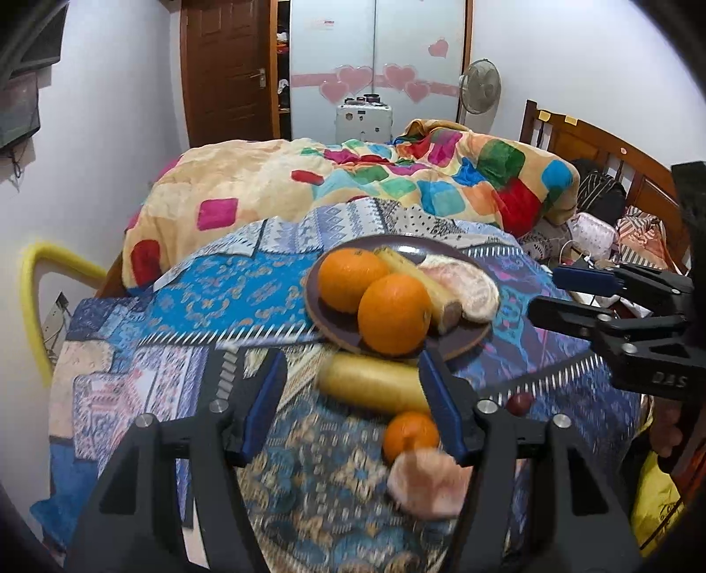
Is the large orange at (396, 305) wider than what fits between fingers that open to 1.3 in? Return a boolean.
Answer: True
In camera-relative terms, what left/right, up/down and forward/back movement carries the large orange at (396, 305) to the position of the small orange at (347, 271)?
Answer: Left 1.4 in, up 1.0 in, forward 1.5 in.
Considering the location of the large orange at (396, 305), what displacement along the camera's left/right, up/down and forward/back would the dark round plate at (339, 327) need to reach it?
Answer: Right 1.6 in, up 0.9 in, back 2.0 in.
